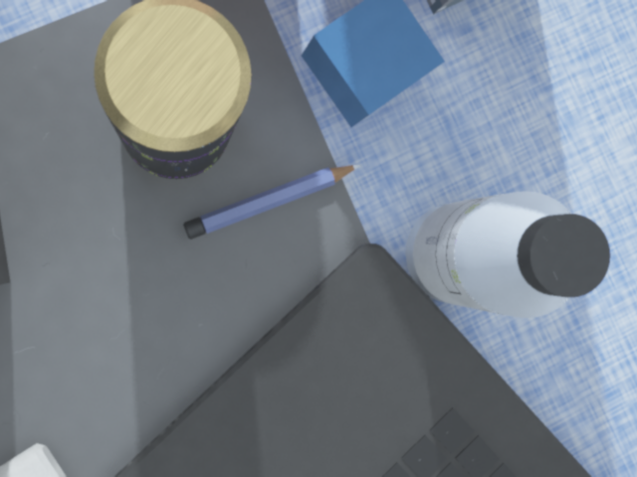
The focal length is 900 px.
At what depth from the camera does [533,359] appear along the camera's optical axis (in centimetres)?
46.2

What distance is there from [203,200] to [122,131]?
0.442 ft

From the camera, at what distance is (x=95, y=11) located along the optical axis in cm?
43.0

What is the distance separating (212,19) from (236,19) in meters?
0.139

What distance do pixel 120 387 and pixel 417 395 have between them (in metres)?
0.143

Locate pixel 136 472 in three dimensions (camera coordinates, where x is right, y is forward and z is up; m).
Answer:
(-0.085, 0.419, -0.109)

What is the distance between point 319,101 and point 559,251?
169mm

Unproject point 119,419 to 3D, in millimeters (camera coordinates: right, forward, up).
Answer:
(-95, 430, -87)

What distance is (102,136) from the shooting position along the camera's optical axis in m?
0.430

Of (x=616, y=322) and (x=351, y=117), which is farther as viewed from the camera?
(x=616, y=322)

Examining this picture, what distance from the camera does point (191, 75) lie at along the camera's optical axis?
30.4 cm

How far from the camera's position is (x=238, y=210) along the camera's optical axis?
0.431 meters

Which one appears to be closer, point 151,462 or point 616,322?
point 151,462

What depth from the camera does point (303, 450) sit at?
431 mm

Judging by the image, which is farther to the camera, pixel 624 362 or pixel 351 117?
pixel 624 362

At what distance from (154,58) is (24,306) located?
0.175m

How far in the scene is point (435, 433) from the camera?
44.0 centimetres

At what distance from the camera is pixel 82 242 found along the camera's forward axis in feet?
1.405

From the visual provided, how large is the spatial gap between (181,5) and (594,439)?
0.309m

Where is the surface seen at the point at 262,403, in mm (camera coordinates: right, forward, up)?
(-27, 428, -79)

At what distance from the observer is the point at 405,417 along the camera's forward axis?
43.9cm
